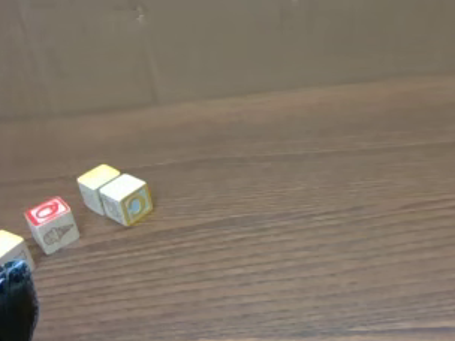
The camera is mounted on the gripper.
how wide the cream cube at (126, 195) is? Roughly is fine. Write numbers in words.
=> forty-three millimetres
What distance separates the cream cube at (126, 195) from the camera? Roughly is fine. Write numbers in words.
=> four hundred ten millimetres
